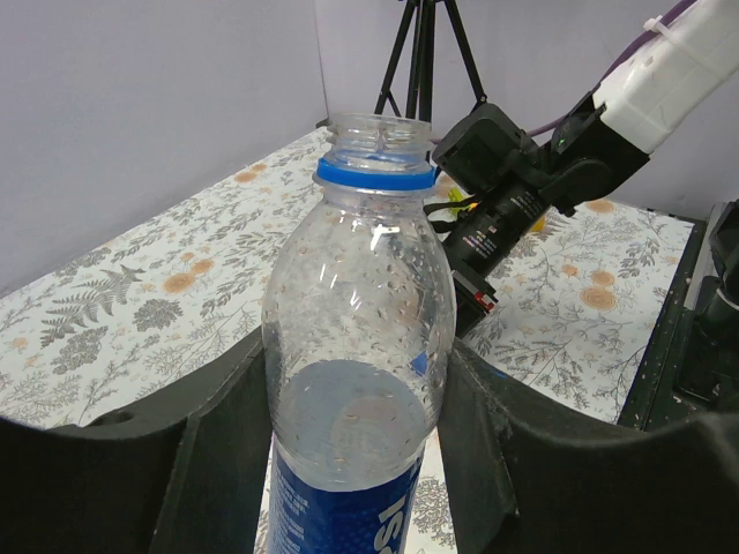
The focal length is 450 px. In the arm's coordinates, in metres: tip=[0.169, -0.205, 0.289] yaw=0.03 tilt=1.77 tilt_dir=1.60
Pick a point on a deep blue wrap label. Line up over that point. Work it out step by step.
Deep blue wrap label: at (312, 519)
Going straight down, the gripper lands at: (356, 336)
Error right in the picture ≈ -0.012 m
Error up in the picture ≈ -0.050 m
Picture right, in the arm's axes = (cos(yaw), sin(yaw)) = (cos(0.03), sin(0.03)) = (1.000, 0.030)
Picture up, in the arm's axes = (-sin(yaw), cos(yaw)) = (-0.030, 1.000)
Move = error right × picture right + error up × picture up = -0.012 × (1.000, 0.030) + (-0.050) × (-0.030, 1.000) = (-0.011, -0.050) m
Goal = tip + move = (0.169, -0.205) + (-0.011, -0.050) = (0.158, -0.255) m
Distance to move = √((-0.011)² + (-0.050)²) = 0.051 m
Lined up already (within 0.02 m)? 0.051 ≥ 0.02, so no
